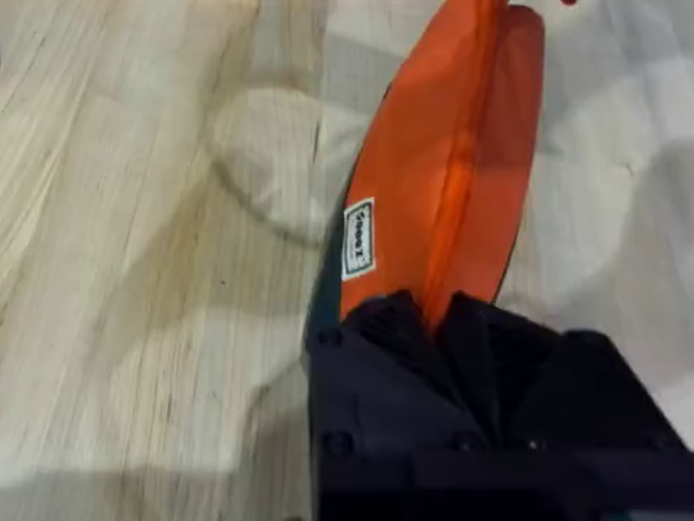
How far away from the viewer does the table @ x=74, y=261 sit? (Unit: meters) Somewhere near 0.249 m.
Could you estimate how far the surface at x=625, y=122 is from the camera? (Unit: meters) Its depth is about 0.388 m.
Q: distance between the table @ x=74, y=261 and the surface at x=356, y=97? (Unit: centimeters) I get 19.7 cm.
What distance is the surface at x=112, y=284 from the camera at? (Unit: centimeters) 24.8 cm, roughly.
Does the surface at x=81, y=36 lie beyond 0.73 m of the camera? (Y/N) N.
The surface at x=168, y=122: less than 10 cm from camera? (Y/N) N.
